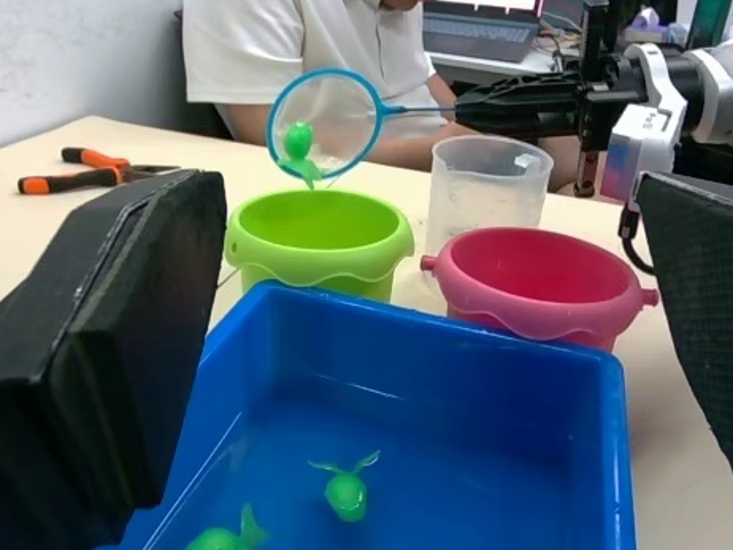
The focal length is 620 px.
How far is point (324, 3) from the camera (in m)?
0.874
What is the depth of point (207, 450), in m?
0.290
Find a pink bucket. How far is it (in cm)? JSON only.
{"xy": [506, 259], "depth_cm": 39.5}
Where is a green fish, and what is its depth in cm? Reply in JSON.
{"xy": [345, 492], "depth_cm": 27.9}
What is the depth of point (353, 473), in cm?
30.1
